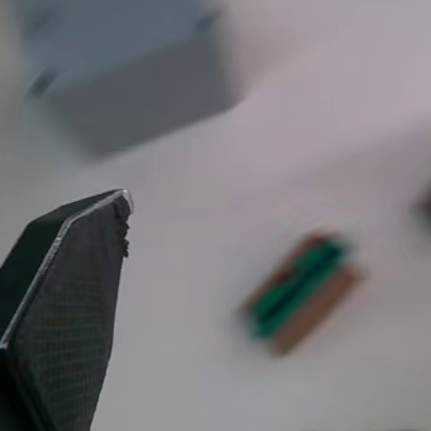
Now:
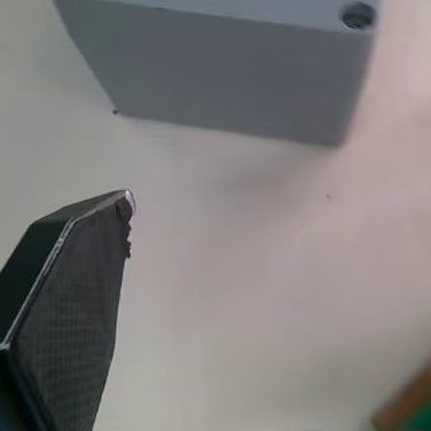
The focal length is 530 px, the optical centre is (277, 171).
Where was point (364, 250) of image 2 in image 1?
[264, 193]
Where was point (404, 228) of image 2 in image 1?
[290, 175]
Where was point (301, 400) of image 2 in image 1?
[226, 290]
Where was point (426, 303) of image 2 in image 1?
[305, 220]
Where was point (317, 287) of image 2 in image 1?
[233, 219]
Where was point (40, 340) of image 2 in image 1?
on the gripper
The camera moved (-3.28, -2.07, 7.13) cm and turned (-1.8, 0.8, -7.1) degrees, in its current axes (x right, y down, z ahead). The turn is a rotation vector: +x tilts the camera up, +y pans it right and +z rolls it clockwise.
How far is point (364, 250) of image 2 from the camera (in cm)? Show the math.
Same point in image 1: (264, 193)
Lens distortion: small
Corrected for the turn = (264, 193) rotated by (1.8, -0.8, 7.1) degrees = (255, 174)
Disparity in x = 255 - 364 = -109 px
Pixels from centre = 255 - 277 = -22 px
Depth = (focal length * move right - pixels from centre * move ahead) / disparity = (530 * (-3.28) - (-22) * 7.13) / (-109) = (-1738.4 - (-156.86)) / (-109) = -1581.54 / (-109) = 14.5 cm
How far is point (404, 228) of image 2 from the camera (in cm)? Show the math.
Same point in image 1: (290, 175)
Lens distortion: small
Corrected for the turn = (290, 175) rotated by (1.8, -0.8, 7.1) degrees = (283, 160)
Disparity in x = 283 - 404 = -121 px
Pixels from centre = 283 - 277 = 6 px
Depth = (focal length * move right - pixels from centre * move ahead) / disparity = (530 * (-3.28) - 6 * 7.13) / (-121) = (-1738.4 - 42.78) / (-121) = -1781.18 / (-121) = 14.7 cm
